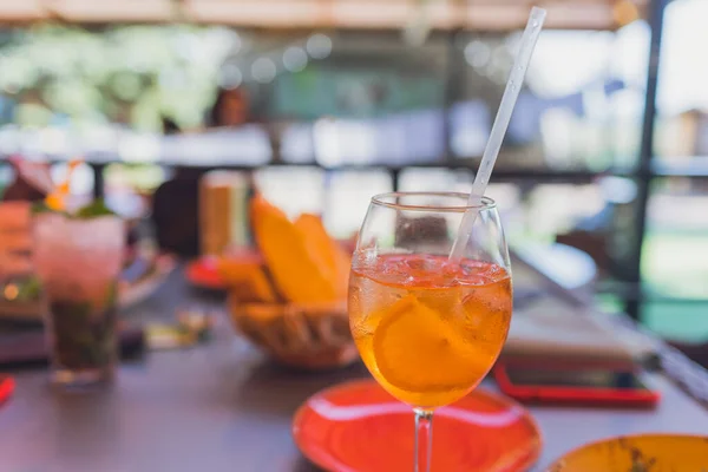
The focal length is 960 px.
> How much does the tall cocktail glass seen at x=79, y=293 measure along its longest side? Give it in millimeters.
121 mm
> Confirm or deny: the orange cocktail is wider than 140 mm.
no
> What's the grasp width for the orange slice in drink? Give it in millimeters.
60 mm
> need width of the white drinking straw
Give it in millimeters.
8 mm
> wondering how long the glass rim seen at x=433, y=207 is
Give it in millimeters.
69 mm
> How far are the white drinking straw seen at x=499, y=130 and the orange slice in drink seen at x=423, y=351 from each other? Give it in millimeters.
130 mm
